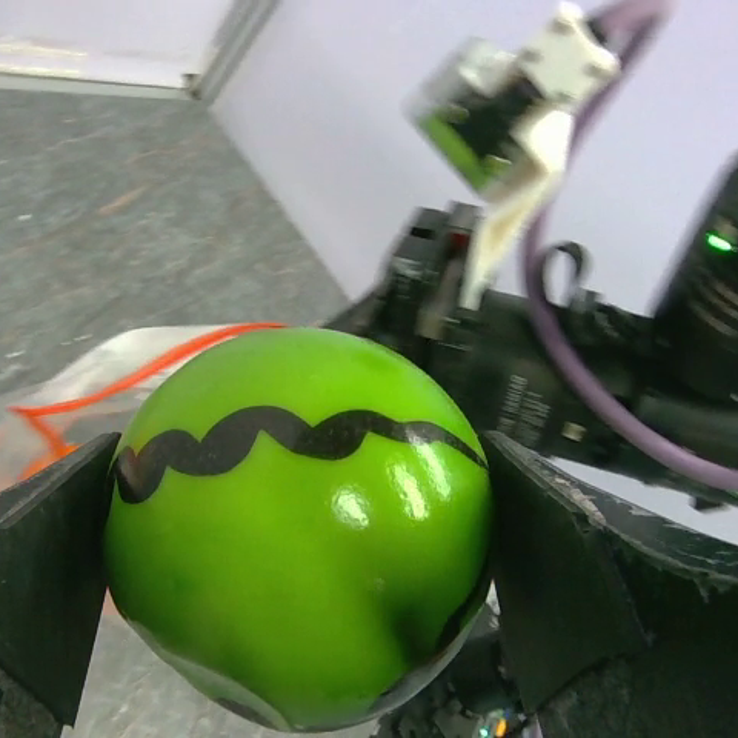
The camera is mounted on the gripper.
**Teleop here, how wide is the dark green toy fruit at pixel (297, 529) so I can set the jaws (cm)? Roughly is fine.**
7 centimetres.

